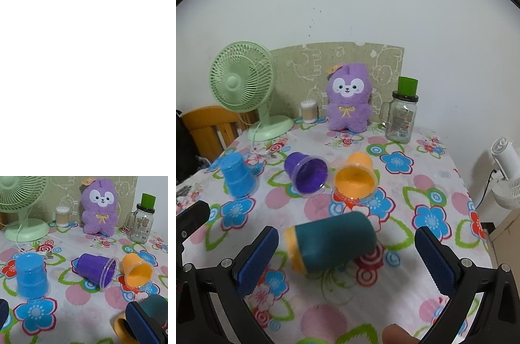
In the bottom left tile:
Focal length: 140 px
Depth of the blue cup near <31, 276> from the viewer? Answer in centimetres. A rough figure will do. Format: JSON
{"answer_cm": 24}
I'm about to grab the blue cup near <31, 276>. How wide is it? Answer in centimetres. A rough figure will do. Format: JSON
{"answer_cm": 6}
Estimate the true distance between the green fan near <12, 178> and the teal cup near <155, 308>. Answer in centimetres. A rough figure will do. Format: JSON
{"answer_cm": 42}
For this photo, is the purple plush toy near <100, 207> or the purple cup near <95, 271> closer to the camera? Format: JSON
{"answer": "purple cup"}
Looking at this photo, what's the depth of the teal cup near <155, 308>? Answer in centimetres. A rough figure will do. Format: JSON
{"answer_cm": 20}
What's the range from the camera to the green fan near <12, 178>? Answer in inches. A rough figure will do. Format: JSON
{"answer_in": 12}
